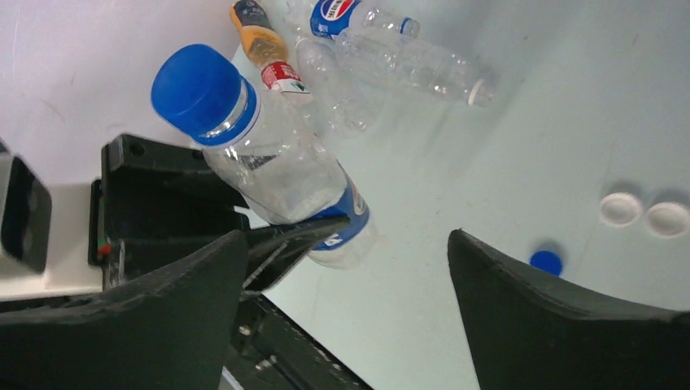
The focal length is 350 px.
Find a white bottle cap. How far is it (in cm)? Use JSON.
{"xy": [667, 217], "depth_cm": 30.7}
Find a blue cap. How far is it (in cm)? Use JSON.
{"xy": [542, 259], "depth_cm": 34.7}
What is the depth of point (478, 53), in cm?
43.9
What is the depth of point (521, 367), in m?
0.09
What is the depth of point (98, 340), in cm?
6.3
